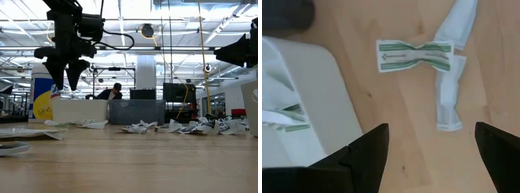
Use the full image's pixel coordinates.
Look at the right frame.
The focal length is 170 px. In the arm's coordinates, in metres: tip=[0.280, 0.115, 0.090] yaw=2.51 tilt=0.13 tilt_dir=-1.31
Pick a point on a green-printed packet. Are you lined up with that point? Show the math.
Green-printed packet: at (413, 55)
Where the gripper would land: (432, 93)
Gap right in the picture ≈ -0.022 m
Gap up in the picture ≈ 0.041 m
Picture right, in the arm's axes = (cos(yaw), sin(yaw)) = (cos(2.51), sin(2.51)) = (-0.807, 0.590)
Picture up, in the arm's axes = (-sin(yaw), cos(yaw)) = (-0.590, -0.807)
Move = gap right * picture right + gap up * picture up = -0.022 * (-0.807, 0.590) + 0.041 * (-0.590, -0.807) = (-0.006, -0.046) m
New position = tip + move = (0.280, 0.115) + (-0.006, -0.046) = (0.274, 0.069) m
Length of the move = sqrt((-0.006)^2 + (-0.046)^2) = 0.046 m
Lined up (within 0.02 m)? 0.046 >= 0.02, so no
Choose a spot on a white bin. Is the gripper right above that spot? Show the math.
White bin: at (306, 107)
Where the gripper would land: (432, 93)
Gap right in the picture ≈ -0.100 m
Gap up in the picture ≈ 0.003 m
Picture right, in the arm's axes = (cos(yaw), sin(yaw)) = (cos(2.51), sin(2.51)) = (-0.807, 0.590)
Picture up, in the arm's axes = (-sin(yaw), cos(yaw)) = (-0.590, -0.807)
Move = gap right * picture right + gap up * picture up = -0.100 * (-0.807, 0.590) + 0.003 * (-0.590, -0.807) = (0.079, -0.061) m
New position = tip + move = (0.280, 0.115) + (0.079, -0.061) = (0.359, 0.054) m
Length of the move = sqrt(0.079^2 + (-0.061)^2) = 0.100 m
Lined up (within 0.02 m)? 0.100 >= 0.02, so no
